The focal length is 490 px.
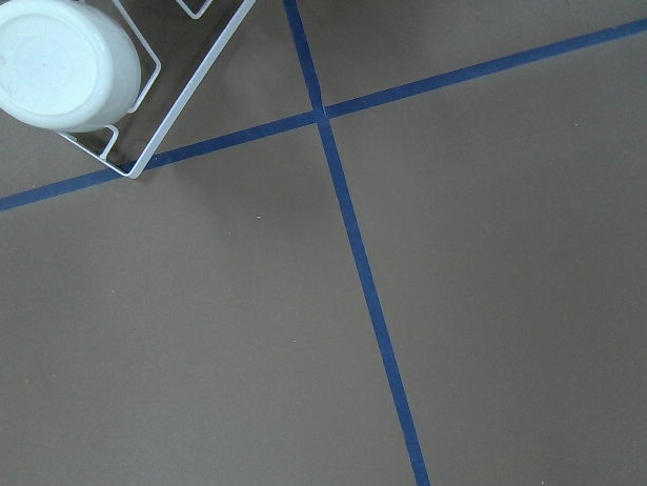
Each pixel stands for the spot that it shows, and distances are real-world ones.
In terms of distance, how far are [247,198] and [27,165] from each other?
6.88 inches

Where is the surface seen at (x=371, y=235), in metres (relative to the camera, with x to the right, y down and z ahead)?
(0.037, -0.006, 0.378)

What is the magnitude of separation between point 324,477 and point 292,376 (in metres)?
0.082

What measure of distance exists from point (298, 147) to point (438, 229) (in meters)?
0.125

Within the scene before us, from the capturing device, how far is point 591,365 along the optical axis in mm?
375

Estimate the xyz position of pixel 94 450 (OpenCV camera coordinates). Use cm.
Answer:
(-18.0, 16.3, 38.0)

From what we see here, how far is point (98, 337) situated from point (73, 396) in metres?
0.051

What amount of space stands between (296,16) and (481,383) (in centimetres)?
31.7

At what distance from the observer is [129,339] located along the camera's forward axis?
0.380 m

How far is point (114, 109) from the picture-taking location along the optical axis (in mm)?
255

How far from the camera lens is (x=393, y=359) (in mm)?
377

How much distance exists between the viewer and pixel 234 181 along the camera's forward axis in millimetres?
380

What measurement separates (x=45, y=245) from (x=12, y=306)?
0.181 ft

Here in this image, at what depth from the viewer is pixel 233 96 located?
38.0 centimetres

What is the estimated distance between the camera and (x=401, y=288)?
378mm

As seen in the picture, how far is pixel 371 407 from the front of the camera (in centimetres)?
37.7

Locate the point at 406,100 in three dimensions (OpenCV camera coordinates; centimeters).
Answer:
(6.4, -11.0, 37.8)

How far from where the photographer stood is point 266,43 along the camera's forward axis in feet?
1.247
